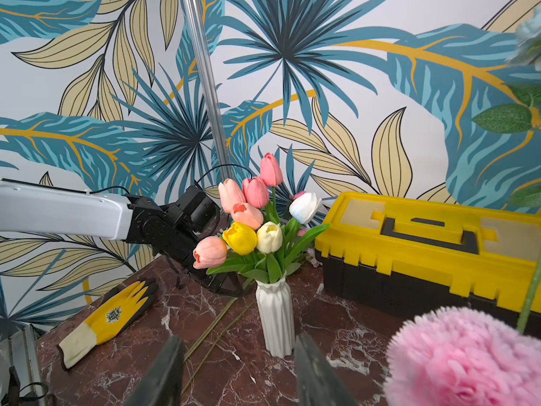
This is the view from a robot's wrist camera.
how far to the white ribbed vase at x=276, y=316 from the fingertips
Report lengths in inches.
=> The straight-line distance between the gripper tips and the white ribbed vase at x=276, y=316 is 13.8 in.
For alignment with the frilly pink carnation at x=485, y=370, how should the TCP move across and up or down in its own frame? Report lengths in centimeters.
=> To line the gripper up with the frilly pink carnation at x=485, y=370 in its own frame, it should move 11.1 cm right and 2.3 cm down.
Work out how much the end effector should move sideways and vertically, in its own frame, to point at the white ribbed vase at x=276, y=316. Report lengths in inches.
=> In the gripper's frame, pointing the fingers straight at the white ribbed vase at x=276, y=316 calls for a shift of 2.5 in right and 10.0 in down.
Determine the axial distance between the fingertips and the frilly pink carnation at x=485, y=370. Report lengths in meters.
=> The remaining forward travel before the fingers are even with the frilly pink carnation at x=485, y=370 is 0.007 m.
